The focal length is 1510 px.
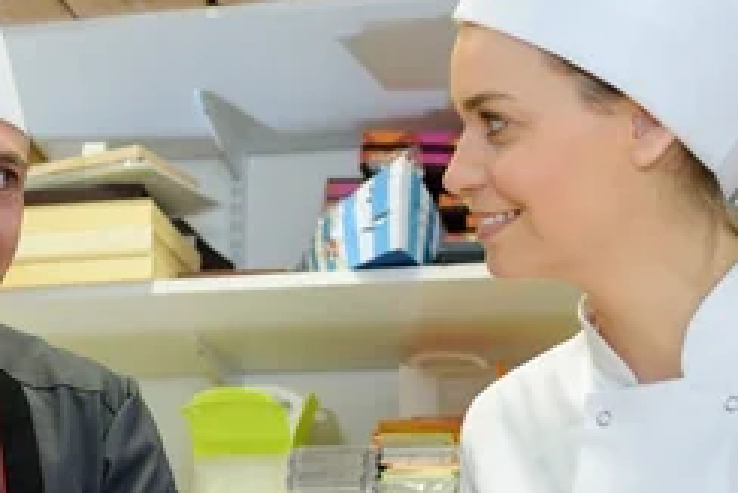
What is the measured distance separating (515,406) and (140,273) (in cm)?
125

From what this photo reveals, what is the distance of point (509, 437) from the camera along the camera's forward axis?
129 cm

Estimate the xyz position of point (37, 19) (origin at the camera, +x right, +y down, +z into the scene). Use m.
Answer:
(-0.56, -0.39, 2.56)

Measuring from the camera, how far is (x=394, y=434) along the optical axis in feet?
8.03

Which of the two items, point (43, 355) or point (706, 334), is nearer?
point (706, 334)

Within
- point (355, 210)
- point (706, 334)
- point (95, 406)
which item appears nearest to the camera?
point (706, 334)

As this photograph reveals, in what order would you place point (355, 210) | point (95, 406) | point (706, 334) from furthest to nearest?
point (355, 210)
point (95, 406)
point (706, 334)

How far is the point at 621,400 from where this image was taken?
116 centimetres

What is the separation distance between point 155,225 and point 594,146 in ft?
4.63

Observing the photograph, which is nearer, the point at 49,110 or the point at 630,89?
the point at 630,89

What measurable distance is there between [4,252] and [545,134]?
2.11 ft

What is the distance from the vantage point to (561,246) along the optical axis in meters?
1.19

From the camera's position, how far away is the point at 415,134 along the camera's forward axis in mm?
2673

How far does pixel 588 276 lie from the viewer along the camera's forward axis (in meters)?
1.20

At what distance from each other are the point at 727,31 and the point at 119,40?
156 cm

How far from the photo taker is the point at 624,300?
1.19 m

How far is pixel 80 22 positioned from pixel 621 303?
1.58 metres

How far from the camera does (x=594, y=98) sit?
1.20m

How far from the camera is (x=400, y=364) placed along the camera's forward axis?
2.82 meters

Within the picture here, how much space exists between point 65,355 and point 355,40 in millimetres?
1001

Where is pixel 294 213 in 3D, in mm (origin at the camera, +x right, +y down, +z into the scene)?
(-144, -64, 2946)

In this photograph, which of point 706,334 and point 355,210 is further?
point 355,210

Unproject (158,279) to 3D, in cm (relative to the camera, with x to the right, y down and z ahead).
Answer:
(-34, 5, 245)
